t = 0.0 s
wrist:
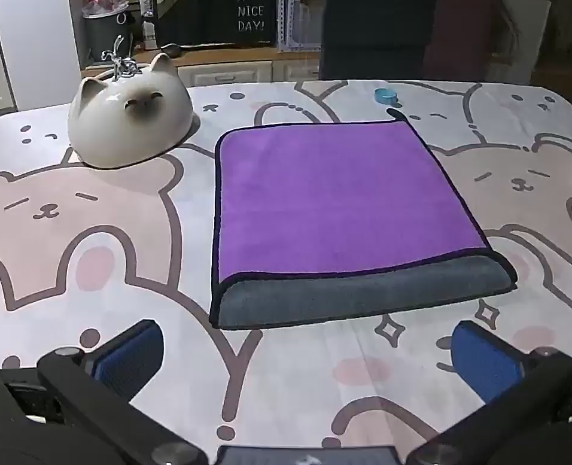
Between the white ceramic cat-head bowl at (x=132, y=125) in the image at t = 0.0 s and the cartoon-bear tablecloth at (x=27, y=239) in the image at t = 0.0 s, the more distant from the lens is the white ceramic cat-head bowl.
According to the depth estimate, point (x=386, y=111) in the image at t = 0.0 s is 68.0 cm from the camera.
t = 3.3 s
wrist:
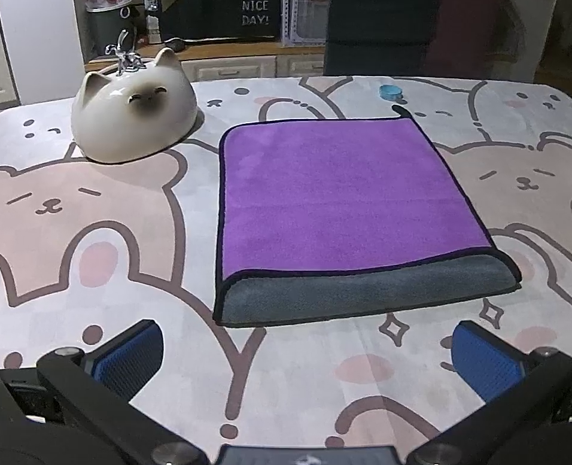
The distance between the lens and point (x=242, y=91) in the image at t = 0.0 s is 71.5 cm.
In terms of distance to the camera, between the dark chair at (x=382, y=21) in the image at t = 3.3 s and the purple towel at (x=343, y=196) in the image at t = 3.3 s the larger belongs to the dark chair.
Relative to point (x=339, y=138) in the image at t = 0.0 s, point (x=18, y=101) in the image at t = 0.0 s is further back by 145.2 cm.
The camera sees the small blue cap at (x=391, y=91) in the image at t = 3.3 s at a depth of 70.3 cm.
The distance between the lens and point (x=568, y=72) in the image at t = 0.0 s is 241.8 cm.
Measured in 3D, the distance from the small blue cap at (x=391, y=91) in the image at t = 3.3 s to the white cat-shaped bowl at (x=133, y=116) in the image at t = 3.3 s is 41.7 cm.
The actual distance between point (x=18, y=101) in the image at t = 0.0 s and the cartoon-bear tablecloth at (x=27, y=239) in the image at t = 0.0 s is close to 211.2 cm.
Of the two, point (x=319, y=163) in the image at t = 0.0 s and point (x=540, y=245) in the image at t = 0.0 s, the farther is point (x=319, y=163) in the image at t = 0.0 s.
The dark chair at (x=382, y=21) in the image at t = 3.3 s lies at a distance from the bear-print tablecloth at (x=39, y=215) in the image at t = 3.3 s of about 116.9 cm.
